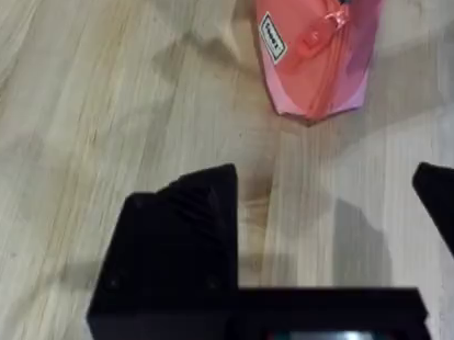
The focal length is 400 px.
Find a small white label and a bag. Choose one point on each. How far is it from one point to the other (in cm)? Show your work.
Small white label: at (276, 47), depth ≈ 31.5 cm
Bag: at (316, 31), depth ≈ 27.4 cm
Offset in the image plane ≈ 2.3 cm
Depth offset = 31.5 − 27.4 = 4.1 cm
Distance = √(offset in the image plane² + depth offset²) = √(2.3² + 4.1²) = 4.7 cm
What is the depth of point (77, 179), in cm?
30.8
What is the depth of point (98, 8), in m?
0.36
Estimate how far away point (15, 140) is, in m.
0.31
